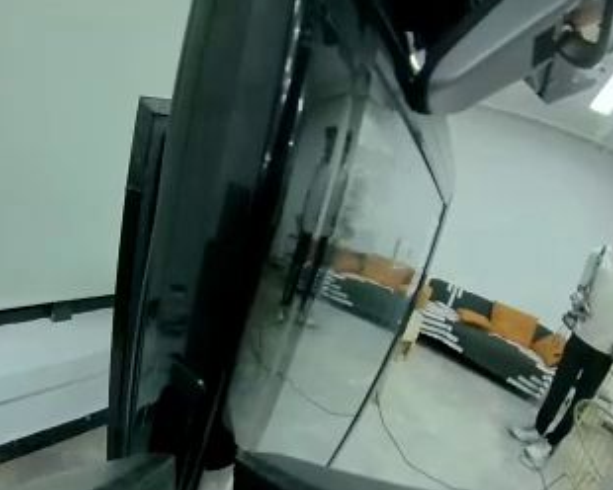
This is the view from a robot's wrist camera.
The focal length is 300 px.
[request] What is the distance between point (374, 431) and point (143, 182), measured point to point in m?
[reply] 1.80
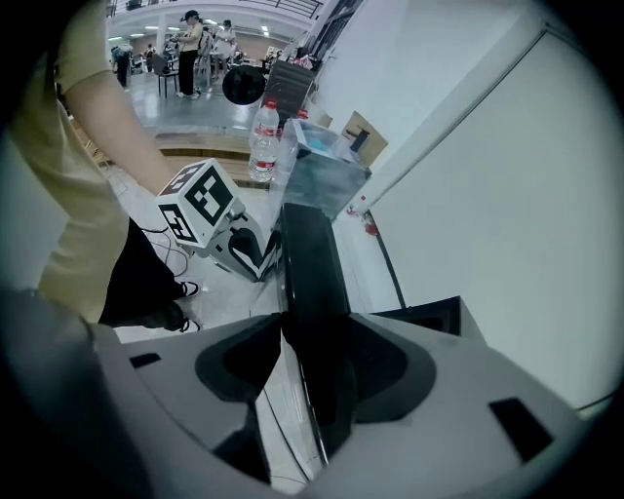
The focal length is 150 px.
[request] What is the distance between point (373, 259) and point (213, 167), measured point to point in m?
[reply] 1.20
